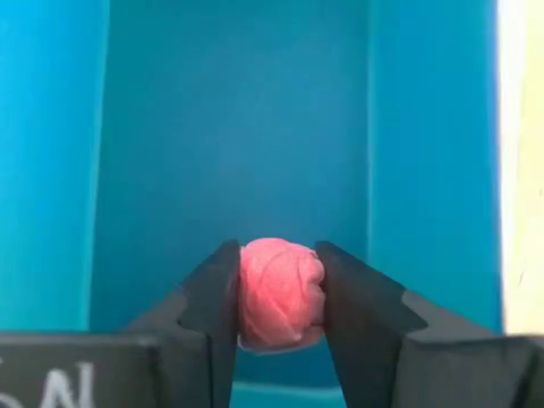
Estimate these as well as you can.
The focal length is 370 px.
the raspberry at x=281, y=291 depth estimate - 8.9 centimetres.
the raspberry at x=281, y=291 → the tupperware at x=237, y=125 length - 7.8 centimetres.
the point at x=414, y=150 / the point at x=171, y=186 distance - 8.8 centimetres.
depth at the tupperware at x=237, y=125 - 14.6 centimetres.
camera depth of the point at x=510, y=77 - 14.9 centimetres.
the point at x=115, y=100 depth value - 14.4 centimetres.
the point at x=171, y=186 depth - 14.3 centimetres.
